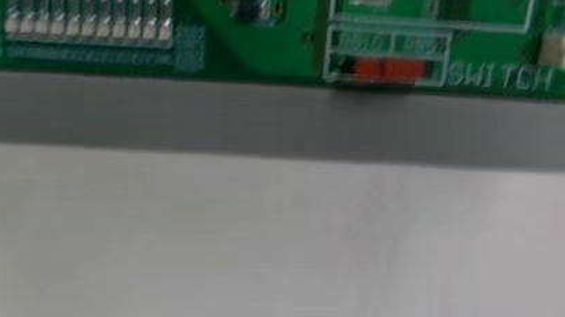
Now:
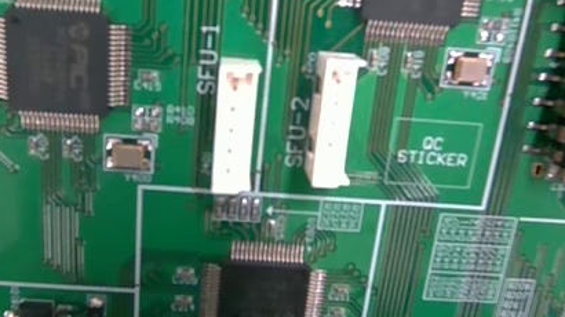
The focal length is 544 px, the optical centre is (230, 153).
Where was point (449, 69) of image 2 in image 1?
out of view
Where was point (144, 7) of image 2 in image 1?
out of view
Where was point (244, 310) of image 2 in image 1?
out of view
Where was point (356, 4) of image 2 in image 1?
out of view
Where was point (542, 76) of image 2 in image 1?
out of view
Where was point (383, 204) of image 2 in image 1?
out of view
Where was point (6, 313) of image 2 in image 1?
out of view
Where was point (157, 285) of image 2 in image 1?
out of view
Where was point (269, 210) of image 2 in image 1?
out of view
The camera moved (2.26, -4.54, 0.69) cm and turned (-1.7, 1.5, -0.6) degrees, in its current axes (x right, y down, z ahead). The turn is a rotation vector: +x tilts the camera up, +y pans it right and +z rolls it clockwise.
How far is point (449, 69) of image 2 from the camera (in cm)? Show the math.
Match in image 1: out of view, so can't triangulate
Depth by eye ≈ 5.3 cm
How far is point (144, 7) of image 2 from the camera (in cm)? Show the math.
Match in image 1: out of view, so can't triangulate
Depth by eye ≈ 5.1 cm
